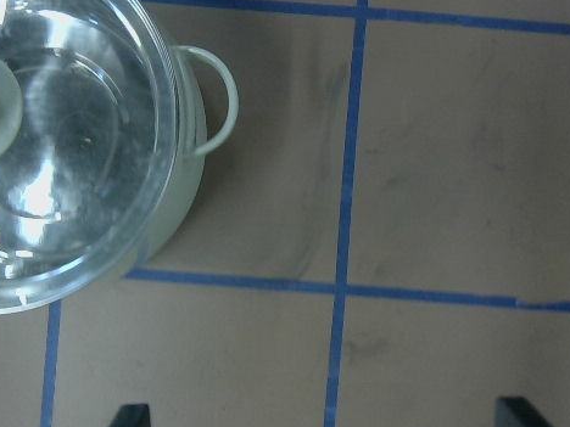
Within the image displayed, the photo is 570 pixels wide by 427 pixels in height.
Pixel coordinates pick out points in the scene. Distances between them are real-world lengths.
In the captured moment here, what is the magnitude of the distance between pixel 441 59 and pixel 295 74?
0.127 meters

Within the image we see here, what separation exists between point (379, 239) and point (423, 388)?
0.136 m

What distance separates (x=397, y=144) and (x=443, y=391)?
21.8 cm

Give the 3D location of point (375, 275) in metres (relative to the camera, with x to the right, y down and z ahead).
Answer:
(0.078, 0.054, 0.489)

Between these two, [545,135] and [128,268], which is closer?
[128,268]

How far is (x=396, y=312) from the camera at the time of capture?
0.490 m

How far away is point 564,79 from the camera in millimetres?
485

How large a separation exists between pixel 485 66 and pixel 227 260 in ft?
0.916

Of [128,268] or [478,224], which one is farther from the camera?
[478,224]

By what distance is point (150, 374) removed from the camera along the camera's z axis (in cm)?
48.8

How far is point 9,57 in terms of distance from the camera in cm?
41.3

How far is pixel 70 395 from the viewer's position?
0.488 meters

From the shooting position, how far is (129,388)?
1.602 feet

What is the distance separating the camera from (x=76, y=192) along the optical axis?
0.432 meters

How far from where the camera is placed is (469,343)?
0.492m

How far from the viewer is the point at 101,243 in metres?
0.366

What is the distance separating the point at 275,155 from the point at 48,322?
0.800ft

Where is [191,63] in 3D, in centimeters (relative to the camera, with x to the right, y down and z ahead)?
(-8.0, -12.8, 47.8)

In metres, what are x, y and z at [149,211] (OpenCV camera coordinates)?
(-0.086, -0.002, 0.357)

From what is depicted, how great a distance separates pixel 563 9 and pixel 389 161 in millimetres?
200
